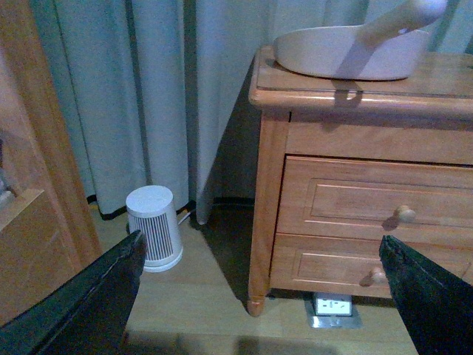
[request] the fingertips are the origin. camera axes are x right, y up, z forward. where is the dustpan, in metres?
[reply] (0.136, 0.190, 0.279)
